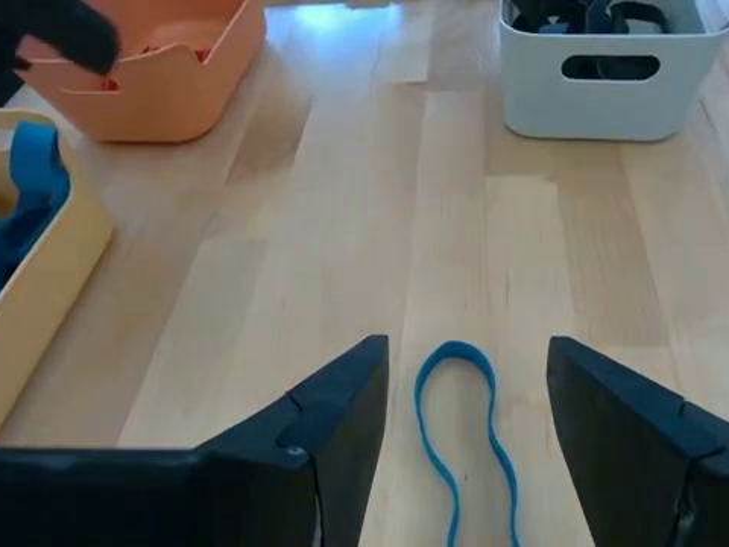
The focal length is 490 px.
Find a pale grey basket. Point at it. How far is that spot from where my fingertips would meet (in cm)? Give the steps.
Where the fingertips would meet: pixel (465, 364), depth ≈ 11.0 cm
Pale grey basket: pixel (559, 107), depth ≈ 32.8 cm
Forward = object depth - fingertip depth = 32.8 - 11.0 = 21.8 cm
Right of the fingertips ≈ 8.3 cm
Down from the fingertips ≈ -13.3 cm
Distance = sqrt(forward^2 + right^2 + down^2) = sqrt(21.8^2 + 8.3^2 + (-13.3)^2) = 26.9 cm
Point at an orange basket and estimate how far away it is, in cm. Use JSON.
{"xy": [181, 99], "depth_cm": 35.3}
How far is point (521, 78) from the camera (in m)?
0.316
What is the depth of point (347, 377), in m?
0.083
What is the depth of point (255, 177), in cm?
35.5
